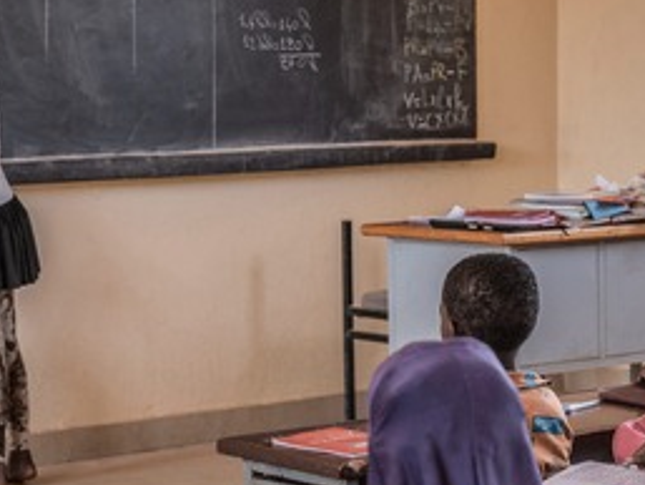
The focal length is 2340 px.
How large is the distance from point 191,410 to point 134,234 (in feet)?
2.15

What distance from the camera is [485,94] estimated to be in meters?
8.74

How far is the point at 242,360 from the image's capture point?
815 centimetres

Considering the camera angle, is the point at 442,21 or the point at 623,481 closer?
the point at 623,481

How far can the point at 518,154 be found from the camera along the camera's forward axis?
8.87 m

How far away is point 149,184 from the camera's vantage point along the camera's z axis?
25.7 ft

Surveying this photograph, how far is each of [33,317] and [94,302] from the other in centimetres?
23

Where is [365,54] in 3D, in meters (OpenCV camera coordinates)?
(0.15, -0.67, 8.35)

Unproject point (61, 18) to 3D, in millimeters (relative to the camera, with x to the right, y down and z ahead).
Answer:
(-834, -716, 7552)

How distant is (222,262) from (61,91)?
888mm

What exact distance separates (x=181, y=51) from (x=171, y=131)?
0.89ft

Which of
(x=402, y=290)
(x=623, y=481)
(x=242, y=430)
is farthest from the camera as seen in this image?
(x=242, y=430)

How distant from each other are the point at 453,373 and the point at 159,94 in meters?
5.02

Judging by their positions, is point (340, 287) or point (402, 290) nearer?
point (402, 290)

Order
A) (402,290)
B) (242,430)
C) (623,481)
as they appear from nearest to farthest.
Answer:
(623,481) < (402,290) < (242,430)

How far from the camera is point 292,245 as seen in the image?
8.23 metres

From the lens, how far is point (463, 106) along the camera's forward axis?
8.67 metres

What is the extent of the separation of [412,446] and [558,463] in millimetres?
1550

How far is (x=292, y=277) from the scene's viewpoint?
8.26 metres

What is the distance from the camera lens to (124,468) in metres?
7.63

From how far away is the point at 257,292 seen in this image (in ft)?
26.8

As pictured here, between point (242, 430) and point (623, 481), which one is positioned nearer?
point (623, 481)

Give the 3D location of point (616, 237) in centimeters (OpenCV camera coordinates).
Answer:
(87, -1, 693)
